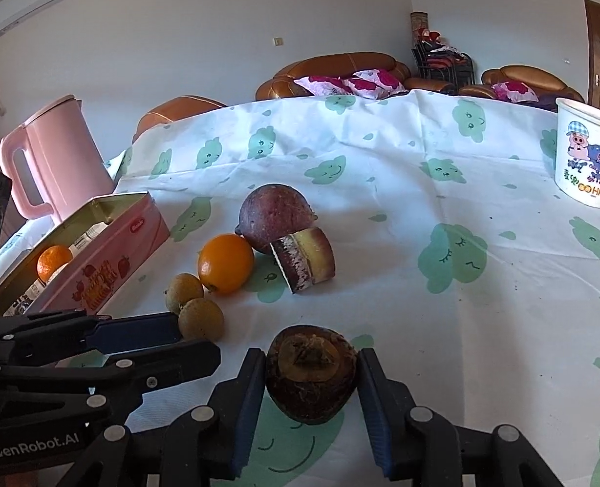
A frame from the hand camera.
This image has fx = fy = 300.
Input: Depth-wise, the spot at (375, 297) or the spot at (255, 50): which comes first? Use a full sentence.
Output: Of the two, the spot at (375, 297) and the spot at (255, 50), the one nearest the camera is the spot at (375, 297).
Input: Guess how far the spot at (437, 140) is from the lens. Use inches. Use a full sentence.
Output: The camera is separated from the spot at (437, 140) by 12.9 inches.
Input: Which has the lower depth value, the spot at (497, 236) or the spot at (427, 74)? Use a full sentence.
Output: In the comparison between the spot at (497, 236) and the spot at (427, 74), the closer to the camera is the spot at (497, 236).
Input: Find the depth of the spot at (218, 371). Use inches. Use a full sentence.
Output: The range from the camera to the spot at (218, 371) is 5.6 inches.
